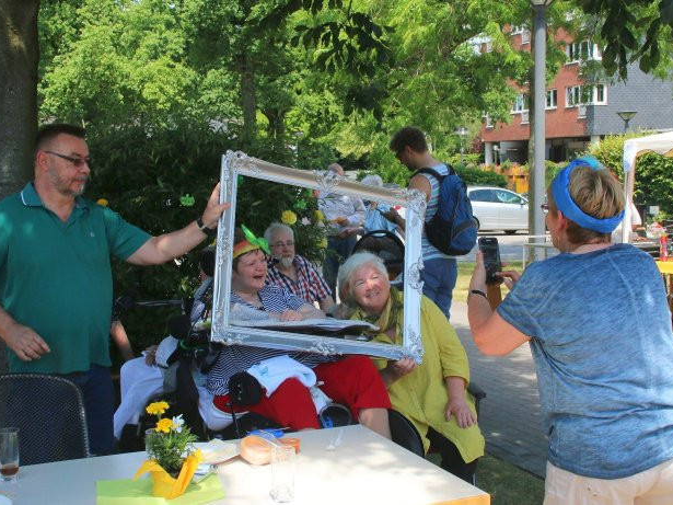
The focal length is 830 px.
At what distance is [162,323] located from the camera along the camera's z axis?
20.9 ft

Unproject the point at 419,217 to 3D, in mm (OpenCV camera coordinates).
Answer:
(468, -197, 4634)

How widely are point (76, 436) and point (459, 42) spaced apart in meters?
11.9

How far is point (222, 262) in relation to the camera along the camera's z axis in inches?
162

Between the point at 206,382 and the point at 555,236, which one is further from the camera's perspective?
the point at 206,382

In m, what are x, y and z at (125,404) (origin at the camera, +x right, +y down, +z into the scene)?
(-1.16, 0.84, 4.56)

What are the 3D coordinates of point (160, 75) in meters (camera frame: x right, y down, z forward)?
(-5.87, -5.91, 27.61)

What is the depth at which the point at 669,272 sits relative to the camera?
31.7 ft

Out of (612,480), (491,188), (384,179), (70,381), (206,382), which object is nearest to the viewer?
(612,480)

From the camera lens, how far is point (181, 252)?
13.2ft

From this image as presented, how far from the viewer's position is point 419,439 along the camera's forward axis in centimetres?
425

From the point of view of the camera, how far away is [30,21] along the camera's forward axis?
178 inches

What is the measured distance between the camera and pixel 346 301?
15.7ft

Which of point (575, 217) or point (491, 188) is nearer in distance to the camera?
point (575, 217)

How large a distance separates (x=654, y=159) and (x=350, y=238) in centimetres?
2086

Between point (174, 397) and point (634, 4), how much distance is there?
4.49m

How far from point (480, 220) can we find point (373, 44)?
20487 millimetres

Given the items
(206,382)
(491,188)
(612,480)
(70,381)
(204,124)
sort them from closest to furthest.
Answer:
(612,480), (70,381), (206,382), (204,124), (491,188)

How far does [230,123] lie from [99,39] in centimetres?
2288

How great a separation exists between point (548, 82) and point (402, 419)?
543 inches

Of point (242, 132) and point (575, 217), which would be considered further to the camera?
point (242, 132)

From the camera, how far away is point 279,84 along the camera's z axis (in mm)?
25467

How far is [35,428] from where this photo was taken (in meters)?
3.56
